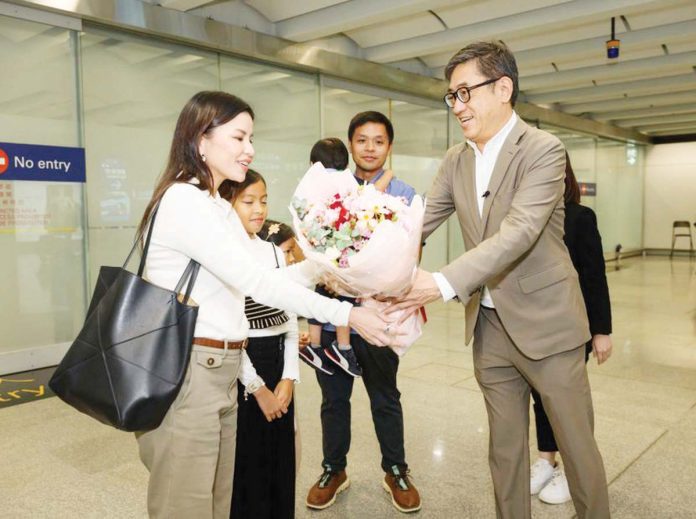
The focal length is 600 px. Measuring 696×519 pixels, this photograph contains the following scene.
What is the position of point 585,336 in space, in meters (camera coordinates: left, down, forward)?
(-0.81, 0.26, 2.04)

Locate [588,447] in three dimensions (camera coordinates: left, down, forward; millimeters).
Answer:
(-817, 638, 2025)

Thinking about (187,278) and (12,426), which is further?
(12,426)

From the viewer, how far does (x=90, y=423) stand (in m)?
3.83

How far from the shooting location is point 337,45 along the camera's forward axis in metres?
7.23

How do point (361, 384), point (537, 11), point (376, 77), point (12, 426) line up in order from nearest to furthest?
point (12, 426) → point (361, 384) → point (537, 11) → point (376, 77)

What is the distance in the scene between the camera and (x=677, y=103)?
1132 centimetres

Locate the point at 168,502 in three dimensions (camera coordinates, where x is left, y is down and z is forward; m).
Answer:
(0.46, 0.62, 1.53)

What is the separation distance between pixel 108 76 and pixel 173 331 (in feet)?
15.7

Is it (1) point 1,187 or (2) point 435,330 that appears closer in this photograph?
(1) point 1,187

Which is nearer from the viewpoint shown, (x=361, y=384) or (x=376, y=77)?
(x=361, y=384)

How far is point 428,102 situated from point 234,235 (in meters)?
8.12

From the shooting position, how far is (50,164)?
16.8 ft

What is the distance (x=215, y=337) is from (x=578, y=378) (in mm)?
1242

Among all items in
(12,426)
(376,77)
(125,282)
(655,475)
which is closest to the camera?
(125,282)

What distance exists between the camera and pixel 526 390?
7.16ft

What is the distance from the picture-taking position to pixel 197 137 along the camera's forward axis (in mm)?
1605

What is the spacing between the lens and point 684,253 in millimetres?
16391

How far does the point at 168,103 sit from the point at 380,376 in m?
4.31

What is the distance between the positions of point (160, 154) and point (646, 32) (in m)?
5.55

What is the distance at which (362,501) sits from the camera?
278 centimetres

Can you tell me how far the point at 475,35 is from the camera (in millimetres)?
6613

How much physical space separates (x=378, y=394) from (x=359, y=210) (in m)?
1.28
